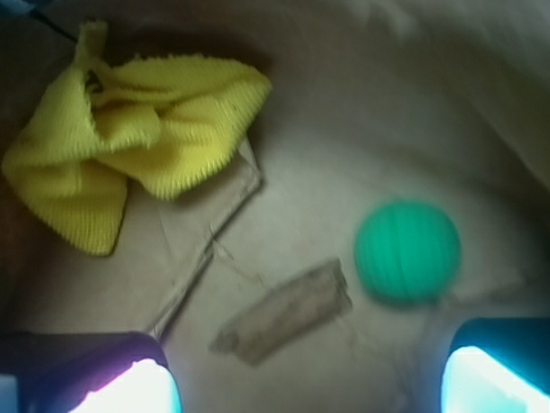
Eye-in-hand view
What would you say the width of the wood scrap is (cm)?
about 2.3 centimeters
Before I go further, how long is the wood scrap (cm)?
about 6.5 centimeters
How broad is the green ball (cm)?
about 4.4 centimeters
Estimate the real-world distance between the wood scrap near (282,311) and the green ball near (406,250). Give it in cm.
about 5.9 centimeters
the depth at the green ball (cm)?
about 15.5 centimeters
